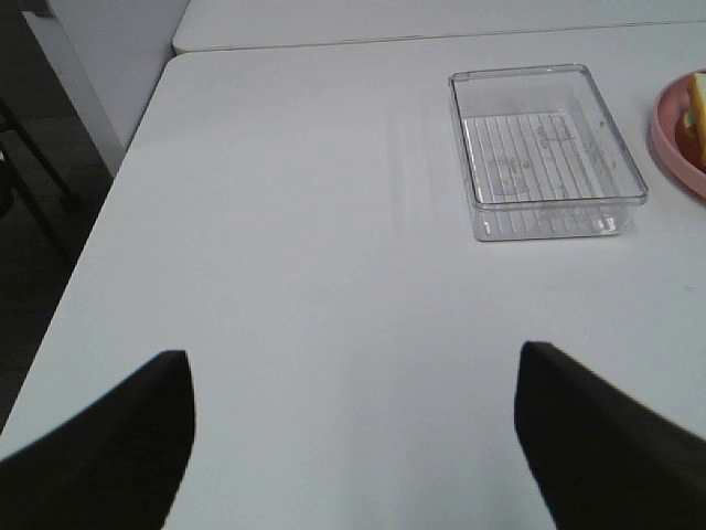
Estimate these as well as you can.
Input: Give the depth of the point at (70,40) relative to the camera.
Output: ~49.7 cm
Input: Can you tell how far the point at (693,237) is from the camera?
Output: ~45.5 cm
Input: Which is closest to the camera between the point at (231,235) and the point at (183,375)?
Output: The point at (183,375)
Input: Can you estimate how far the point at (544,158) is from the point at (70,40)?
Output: ~45.4 cm
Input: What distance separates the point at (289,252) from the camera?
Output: ~47.5 cm
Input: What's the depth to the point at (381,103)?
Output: ~60.9 cm
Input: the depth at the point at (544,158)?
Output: ~53.0 cm
